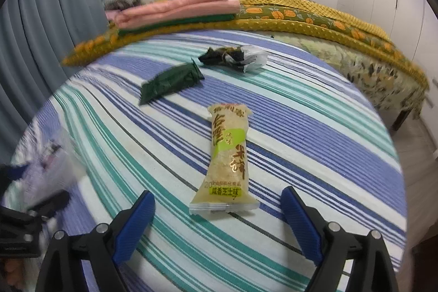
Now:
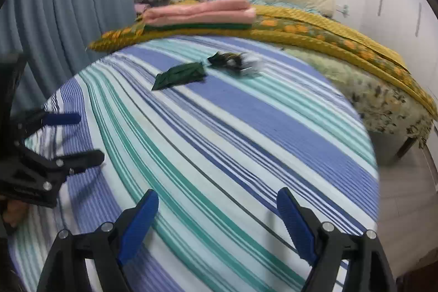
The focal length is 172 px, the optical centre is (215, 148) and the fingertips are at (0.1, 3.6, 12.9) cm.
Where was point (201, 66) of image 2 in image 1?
[194, 67]
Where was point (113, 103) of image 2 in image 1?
[94, 127]
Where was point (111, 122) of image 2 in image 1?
[93, 151]
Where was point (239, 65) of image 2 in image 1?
[241, 61]
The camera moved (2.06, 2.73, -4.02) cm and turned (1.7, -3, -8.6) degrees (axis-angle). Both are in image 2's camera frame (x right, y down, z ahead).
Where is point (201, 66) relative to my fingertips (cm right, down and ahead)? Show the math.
Same point in image 1: (194, 67)
Lens distortion: too large to triangulate
Depth by eye ≈ 24.6 cm
Right of the camera ≈ -2.3 cm
Down from the camera ≈ -12.8 cm
Offset = (right, down, depth) − fingertips = (-2.3, -12.8, 24.6) − (0.1, 3.6, 12.9) = (-2.4, -16.4, 11.7) cm
Between the fingers? no
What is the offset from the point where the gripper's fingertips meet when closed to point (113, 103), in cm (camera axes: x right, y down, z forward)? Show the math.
Same point in image 1: (94, 127)
Lens distortion: too large to triangulate
Depth by eye ≈ 22.3 cm
Right of the camera ≈ -15.7 cm
Down from the camera ≈ -6.8 cm
Offset = (right, down, depth) − fingertips = (-15.7, -6.8, 22.3) − (0.1, 3.6, 12.9) = (-15.8, -10.4, 9.4) cm
Between the fingers? no
